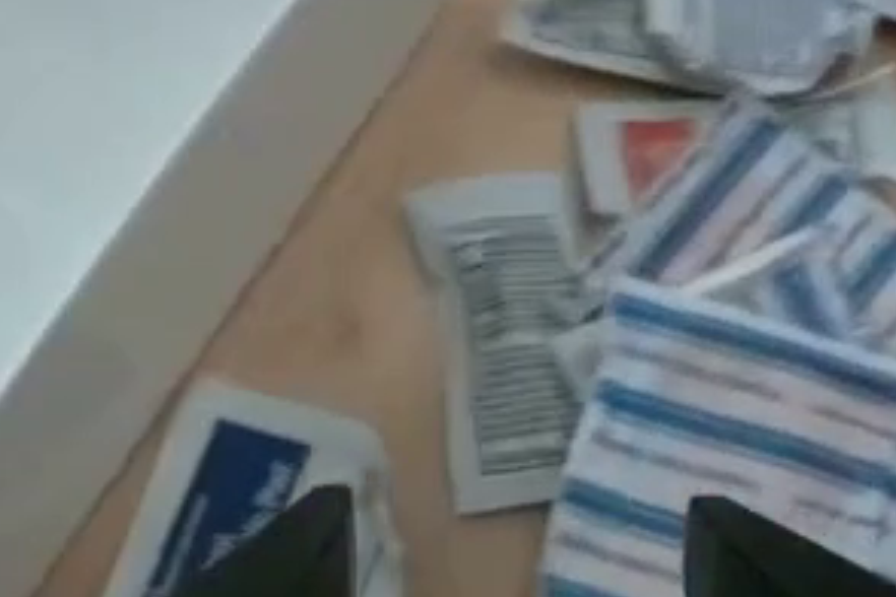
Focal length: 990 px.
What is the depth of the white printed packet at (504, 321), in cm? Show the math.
Physical size ~ 6.2 cm
Opposite edges: (482, 179), (533, 504)
Size in pixels = sqrt((533 - 482)**2 + (504 - 179)**2) = 329 px
Depth = focal length * physical size / size in pixels = 990 * 6.2 / 329 = 18.7 cm
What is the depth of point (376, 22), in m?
0.169
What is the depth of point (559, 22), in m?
0.198
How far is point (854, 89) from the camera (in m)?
0.192
